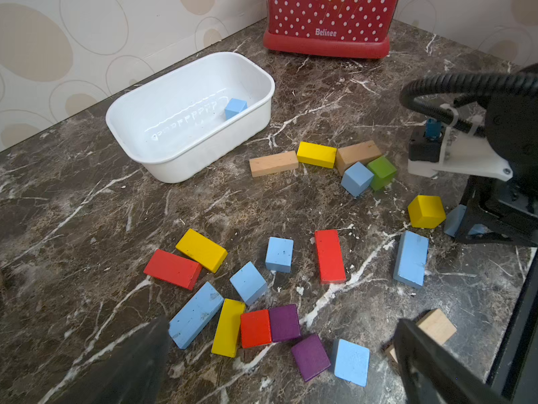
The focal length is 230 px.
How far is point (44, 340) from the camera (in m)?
0.25
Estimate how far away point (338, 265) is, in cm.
27.1
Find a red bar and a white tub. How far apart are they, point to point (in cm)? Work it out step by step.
Red bar: pixel (328, 244), depth ≈ 28.4 cm
White tub: pixel (168, 125), depth ≈ 41.1 cm
Gap in the image plane ≈ 32.0 cm
Depth gap = 41.1 - 28.4 = 12.7 cm
Total distance = sqrt(gap in the image plane^2 + depth gap^2) = sqrt(32.0^2 + 12.7^2) = 34.4 cm
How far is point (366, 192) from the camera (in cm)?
33.9
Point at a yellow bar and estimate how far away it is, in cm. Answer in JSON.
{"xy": [225, 342], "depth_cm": 23.5}
